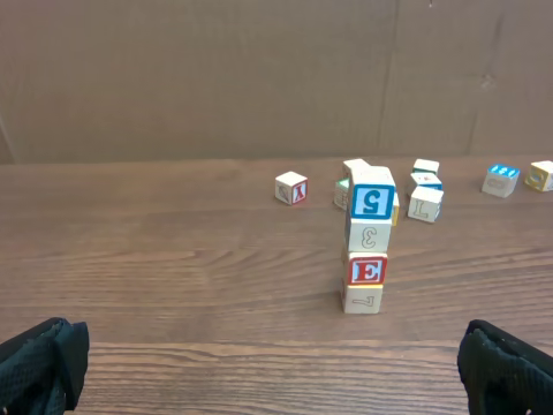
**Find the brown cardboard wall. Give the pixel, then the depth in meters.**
(235, 81), 0.57m

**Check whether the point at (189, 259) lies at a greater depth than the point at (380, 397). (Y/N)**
Y

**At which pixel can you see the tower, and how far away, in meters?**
(369, 244), 0.29m

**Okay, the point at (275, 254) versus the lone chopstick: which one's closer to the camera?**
I can't spot any lone chopstick.

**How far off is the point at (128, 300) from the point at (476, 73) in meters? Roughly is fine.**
Somewhere around 0.56m.

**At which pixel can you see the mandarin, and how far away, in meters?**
I can't find the mandarin in this picture.

